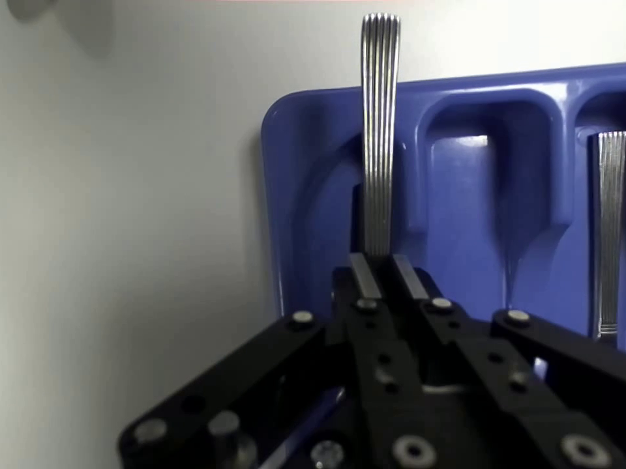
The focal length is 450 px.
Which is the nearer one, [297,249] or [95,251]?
[297,249]

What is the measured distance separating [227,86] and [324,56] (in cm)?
5.9

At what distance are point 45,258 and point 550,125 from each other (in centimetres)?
29.9

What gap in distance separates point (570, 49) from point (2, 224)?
0.355 m

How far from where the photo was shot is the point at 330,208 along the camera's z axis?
0.262 m

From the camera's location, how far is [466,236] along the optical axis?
0.266 m

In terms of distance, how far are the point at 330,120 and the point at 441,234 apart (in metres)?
0.099

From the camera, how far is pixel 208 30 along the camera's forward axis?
259 mm

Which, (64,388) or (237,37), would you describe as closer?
(237,37)

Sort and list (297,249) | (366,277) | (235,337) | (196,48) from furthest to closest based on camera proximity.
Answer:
(235,337) > (196,48) > (297,249) > (366,277)

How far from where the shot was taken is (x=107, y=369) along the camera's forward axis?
28.8cm

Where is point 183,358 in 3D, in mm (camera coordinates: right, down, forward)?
(-84, 80, 284)

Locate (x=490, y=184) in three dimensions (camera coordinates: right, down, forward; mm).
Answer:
(102, -29, 261)

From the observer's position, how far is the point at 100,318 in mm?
283

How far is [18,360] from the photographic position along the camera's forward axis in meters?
0.290

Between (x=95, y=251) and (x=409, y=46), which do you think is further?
(x=95, y=251)

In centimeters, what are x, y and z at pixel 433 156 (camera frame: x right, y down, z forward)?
(6.9, -4.5, 25.9)

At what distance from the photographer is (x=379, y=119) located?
0.163m

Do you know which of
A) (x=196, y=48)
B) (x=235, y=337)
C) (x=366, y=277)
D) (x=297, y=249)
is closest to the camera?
(x=366, y=277)

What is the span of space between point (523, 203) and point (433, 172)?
0.050 m

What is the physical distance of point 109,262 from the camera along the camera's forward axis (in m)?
0.278

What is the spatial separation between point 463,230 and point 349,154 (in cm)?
8.3

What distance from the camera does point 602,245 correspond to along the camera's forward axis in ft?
0.849
